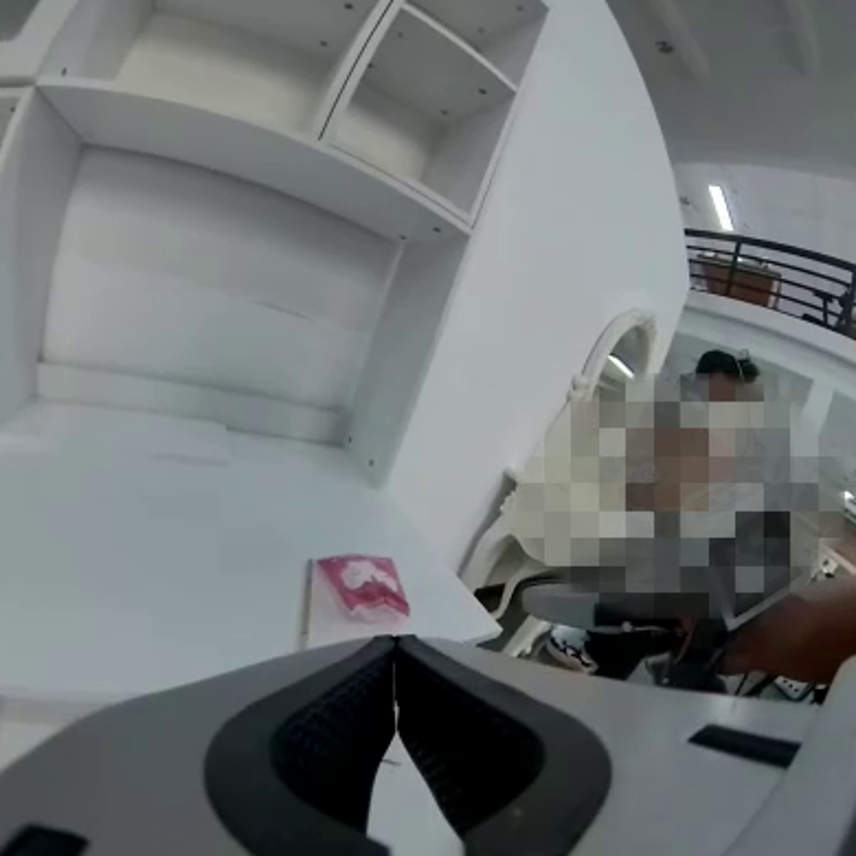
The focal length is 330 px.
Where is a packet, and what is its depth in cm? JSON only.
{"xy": [361, 587], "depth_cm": 34.1}
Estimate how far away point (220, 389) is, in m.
0.649
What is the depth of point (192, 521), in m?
0.378
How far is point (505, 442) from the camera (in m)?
1.174
